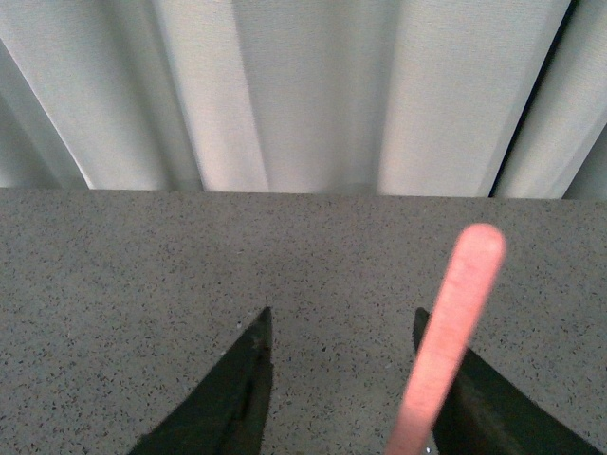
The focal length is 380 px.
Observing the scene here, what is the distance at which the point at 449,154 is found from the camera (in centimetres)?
35.1

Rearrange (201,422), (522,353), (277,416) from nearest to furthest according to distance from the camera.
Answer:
(201,422)
(277,416)
(522,353)

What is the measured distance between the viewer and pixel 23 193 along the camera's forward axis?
1.340 feet

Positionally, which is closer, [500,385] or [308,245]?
[500,385]

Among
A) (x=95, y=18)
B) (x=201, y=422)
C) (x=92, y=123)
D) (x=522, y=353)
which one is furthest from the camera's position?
(x=92, y=123)

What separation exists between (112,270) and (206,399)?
303 mm

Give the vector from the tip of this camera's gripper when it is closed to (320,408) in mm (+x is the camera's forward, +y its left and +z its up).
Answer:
(146, -3, -93)

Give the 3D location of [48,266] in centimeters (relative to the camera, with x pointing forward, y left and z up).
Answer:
(33.6, 22.9, -3.1)

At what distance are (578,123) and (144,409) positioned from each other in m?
0.401

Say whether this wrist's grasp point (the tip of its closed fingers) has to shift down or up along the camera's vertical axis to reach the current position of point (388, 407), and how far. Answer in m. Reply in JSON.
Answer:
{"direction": "down", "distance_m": 0.092}

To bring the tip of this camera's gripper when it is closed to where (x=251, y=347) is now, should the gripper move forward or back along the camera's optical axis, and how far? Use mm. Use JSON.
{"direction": "back", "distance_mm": 19}

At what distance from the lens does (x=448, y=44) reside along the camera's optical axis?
27.6 centimetres

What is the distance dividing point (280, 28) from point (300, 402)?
10.41 inches

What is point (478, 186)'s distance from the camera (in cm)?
37.4

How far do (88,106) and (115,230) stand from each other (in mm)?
115

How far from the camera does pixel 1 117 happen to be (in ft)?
1.320

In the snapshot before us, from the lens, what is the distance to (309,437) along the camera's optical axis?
0.771 ft

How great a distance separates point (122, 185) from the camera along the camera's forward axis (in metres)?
0.405

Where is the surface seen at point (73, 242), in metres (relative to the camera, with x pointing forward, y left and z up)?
(0.356, 0.219, -0.009)

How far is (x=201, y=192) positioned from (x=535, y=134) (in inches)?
12.94

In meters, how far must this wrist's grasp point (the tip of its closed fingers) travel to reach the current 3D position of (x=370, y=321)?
0.198

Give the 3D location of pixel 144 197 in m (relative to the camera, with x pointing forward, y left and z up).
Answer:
(0.398, 0.169, 0.037)

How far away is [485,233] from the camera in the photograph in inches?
2.51

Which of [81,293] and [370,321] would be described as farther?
[81,293]

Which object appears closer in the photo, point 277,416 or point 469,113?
point 277,416

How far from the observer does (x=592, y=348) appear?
0.878 feet

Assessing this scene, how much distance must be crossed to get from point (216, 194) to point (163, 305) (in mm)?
139
